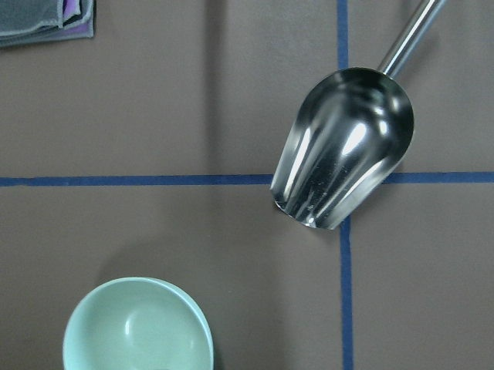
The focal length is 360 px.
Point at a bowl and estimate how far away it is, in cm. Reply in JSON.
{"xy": [136, 323], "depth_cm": 36.1}
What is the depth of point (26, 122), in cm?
39.4
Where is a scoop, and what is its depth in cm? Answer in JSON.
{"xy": [350, 135], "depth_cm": 31.8}
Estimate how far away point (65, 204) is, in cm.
38.3
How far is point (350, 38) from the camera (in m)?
0.348
